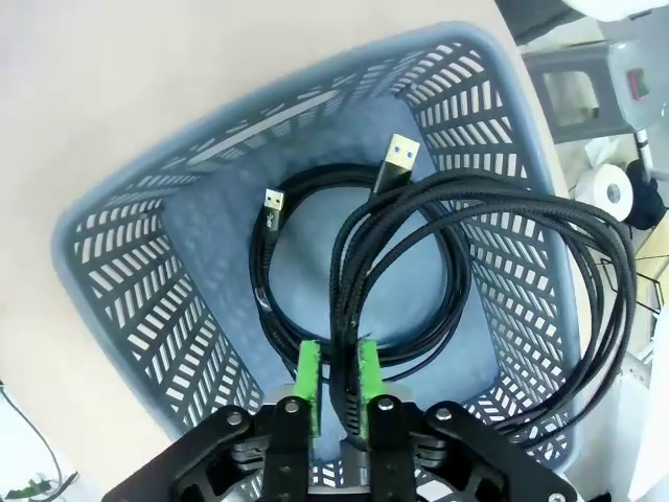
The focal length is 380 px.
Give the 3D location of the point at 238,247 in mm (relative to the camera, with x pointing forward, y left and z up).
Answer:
(272, 70, 9)

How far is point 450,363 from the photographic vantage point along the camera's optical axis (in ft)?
1.045

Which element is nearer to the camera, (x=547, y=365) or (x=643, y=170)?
(x=547, y=365)

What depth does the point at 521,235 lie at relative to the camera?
7.68 inches

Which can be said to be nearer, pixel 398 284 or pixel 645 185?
pixel 398 284

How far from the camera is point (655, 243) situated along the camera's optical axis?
113.5 centimetres

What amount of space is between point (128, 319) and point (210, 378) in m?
0.079

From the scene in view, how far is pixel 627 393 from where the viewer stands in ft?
4.511

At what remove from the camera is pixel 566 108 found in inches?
39.36

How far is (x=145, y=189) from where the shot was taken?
7.05 inches

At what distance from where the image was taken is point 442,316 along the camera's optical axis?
0.296m

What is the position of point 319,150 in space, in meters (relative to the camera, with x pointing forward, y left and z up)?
(0.260, 0.011, 0.077)

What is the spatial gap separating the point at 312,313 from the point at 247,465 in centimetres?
19.9

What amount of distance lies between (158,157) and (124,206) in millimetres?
62

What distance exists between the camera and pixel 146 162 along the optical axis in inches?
5.45

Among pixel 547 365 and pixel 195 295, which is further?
pixel 195 295

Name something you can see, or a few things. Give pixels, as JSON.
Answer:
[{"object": "braided cable coil", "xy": [483, 191]}]

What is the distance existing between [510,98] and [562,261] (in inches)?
3.31
